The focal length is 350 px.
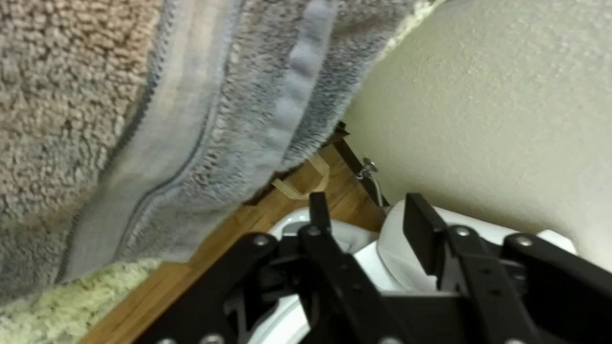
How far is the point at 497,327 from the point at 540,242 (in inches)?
2.37

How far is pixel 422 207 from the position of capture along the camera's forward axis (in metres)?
0.151

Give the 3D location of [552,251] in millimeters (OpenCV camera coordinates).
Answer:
(80, 25, 114)

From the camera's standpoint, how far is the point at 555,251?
11.5 centimetres

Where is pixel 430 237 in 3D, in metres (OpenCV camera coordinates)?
(0.049, 0.025, 0.140)

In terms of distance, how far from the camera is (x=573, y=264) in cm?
10.7

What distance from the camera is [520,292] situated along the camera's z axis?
117 millimetres

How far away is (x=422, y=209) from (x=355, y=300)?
0.078m

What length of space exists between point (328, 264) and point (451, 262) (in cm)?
4.3

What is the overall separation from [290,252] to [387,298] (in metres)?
0.040

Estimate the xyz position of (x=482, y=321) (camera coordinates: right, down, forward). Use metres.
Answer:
(0.038, 0.032, 0.076)

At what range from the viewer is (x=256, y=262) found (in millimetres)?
108

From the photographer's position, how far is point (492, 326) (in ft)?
0.242

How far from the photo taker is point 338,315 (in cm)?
8.4

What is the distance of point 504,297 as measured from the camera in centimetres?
8.5

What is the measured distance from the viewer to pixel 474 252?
10.9cm

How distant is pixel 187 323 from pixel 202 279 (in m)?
0.017
